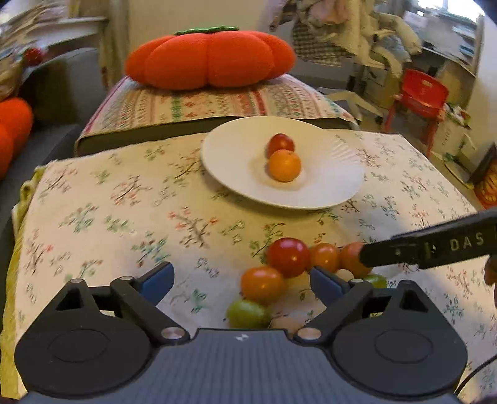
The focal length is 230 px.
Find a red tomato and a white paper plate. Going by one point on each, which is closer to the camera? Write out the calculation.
Red tomato: pixel (287, 254), depth ≈ 19.7 cm
White paper plate: pixel (233, 150), depth ≈ 31.0 cm
Compare the depths: 19.7 < 31.0
Answer: red tomato
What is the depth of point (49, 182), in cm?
24.4
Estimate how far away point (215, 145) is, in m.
0.296
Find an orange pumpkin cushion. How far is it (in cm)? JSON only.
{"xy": [225, 58], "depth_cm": 32.5}
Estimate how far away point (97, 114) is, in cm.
35.5
